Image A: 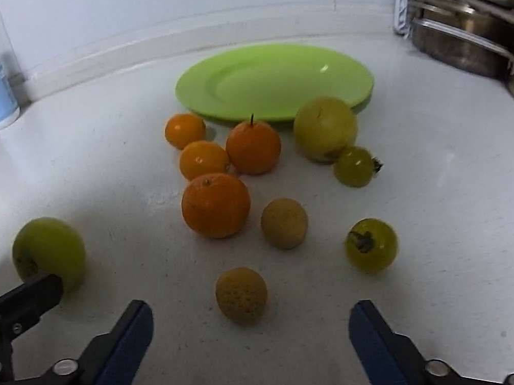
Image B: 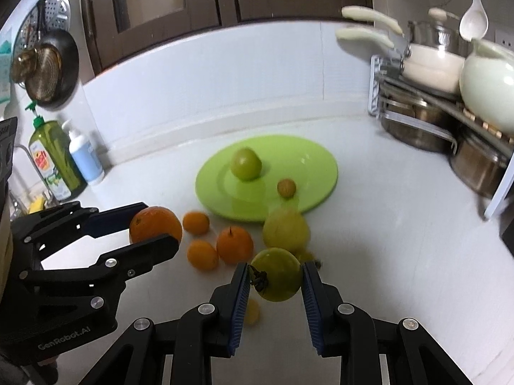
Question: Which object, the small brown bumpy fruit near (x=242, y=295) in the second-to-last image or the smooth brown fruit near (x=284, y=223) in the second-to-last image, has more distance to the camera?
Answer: The smooth brown fruit.

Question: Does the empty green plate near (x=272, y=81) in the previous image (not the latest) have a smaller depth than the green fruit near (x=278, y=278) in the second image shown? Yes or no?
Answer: No.

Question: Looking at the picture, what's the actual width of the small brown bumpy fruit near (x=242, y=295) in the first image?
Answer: 26 mm.

